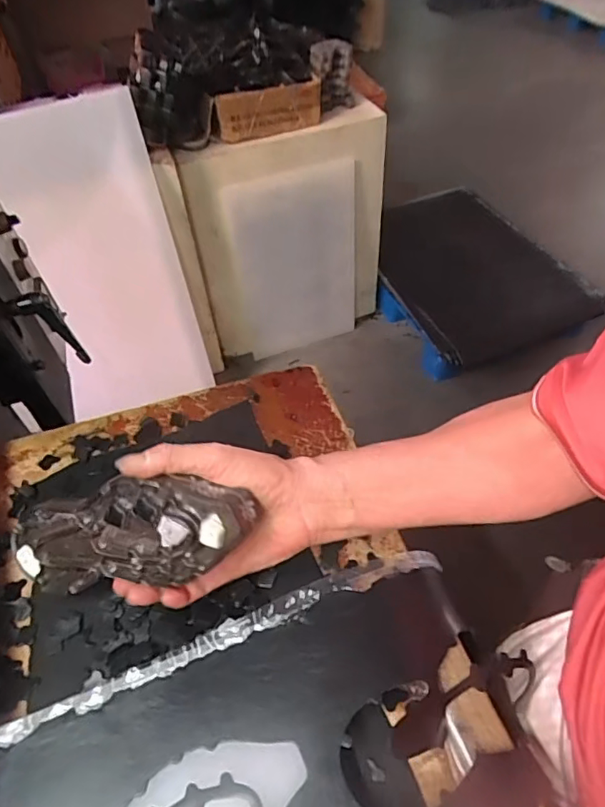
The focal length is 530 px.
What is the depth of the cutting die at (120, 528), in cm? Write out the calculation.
Edges: (11, 537), (258, 518)
Physical span ≈ 18.4 cm
Span in pixels = √((258 - 11)² + (537 - 518)²) = 248 px
Distance = focal length × physical span / span in pixels = 530 × 18.4 / 248 = 39.3 cm
